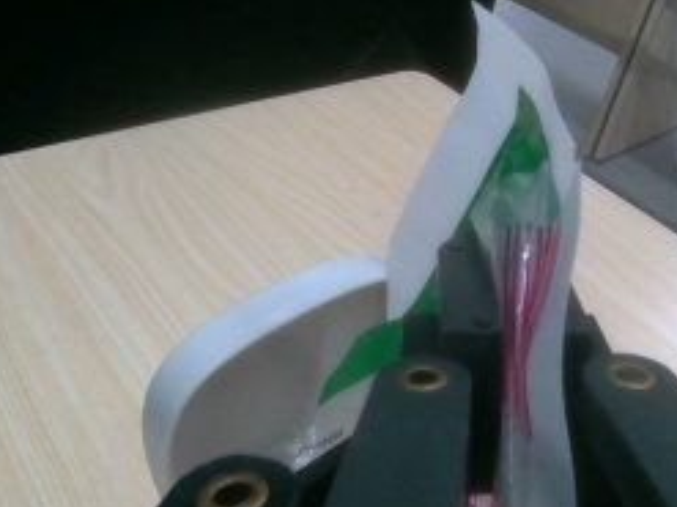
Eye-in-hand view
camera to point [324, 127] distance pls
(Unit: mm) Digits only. 535
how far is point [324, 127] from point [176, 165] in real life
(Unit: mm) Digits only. 133
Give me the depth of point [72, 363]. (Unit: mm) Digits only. 337
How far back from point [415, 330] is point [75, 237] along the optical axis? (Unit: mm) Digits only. 322
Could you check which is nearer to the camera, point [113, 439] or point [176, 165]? point [113, 439]
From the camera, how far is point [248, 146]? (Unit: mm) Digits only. 500
